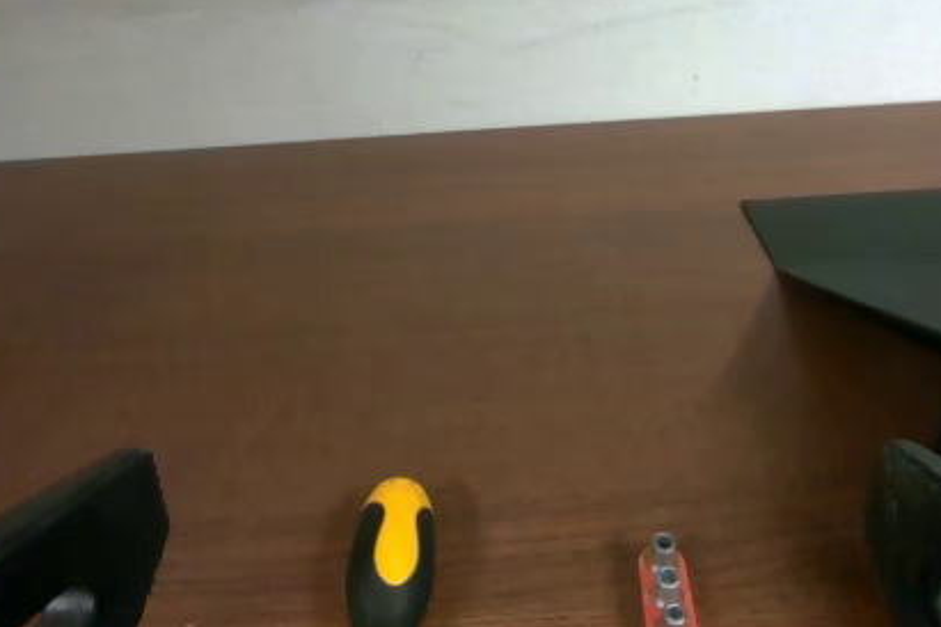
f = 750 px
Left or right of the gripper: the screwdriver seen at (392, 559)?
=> It's left for the screwdriver seen at (392, 559).
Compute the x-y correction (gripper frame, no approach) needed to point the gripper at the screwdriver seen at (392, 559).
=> You'd move 4.1 centimetres left and 13.6 centimetres down.
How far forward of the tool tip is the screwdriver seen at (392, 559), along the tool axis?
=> That'd be 10.0 centimetres.
